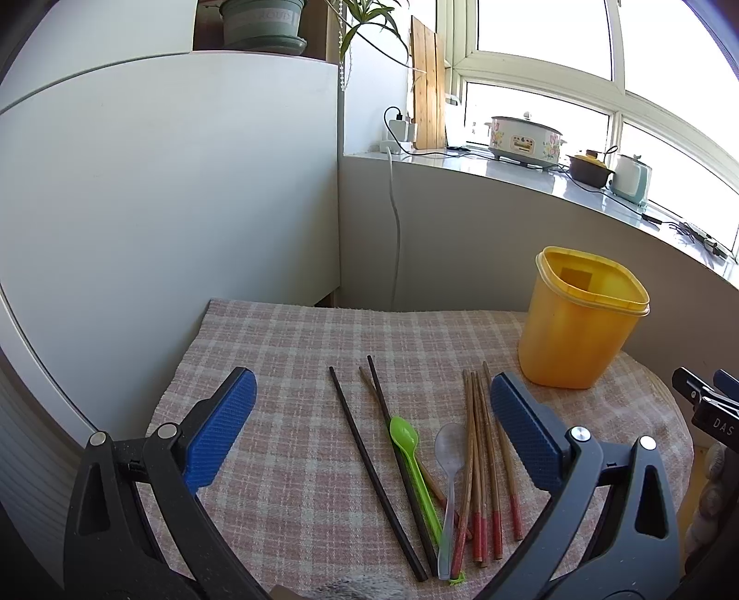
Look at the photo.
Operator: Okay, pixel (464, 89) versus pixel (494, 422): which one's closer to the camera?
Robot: pixel (494, 422)
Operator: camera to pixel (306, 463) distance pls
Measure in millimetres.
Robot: 220
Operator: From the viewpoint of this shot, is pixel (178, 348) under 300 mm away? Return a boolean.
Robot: False
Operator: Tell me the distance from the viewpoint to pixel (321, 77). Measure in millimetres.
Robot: 410
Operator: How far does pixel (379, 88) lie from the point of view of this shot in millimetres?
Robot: 546
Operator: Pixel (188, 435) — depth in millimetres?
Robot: 62
